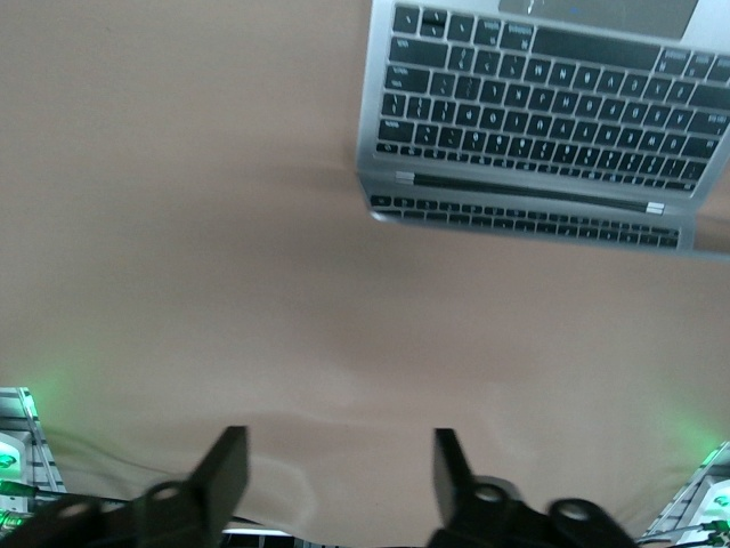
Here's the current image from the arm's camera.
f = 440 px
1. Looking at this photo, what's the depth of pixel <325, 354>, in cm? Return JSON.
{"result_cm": 45.4}
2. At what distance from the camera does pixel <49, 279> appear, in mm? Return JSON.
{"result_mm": 400}
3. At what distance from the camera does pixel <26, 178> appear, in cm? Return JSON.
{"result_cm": 35.2}
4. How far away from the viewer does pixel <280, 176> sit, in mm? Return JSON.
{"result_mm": 358}
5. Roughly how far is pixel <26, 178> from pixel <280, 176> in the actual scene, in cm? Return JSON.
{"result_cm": 20.3}
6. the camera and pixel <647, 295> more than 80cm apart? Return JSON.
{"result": false}
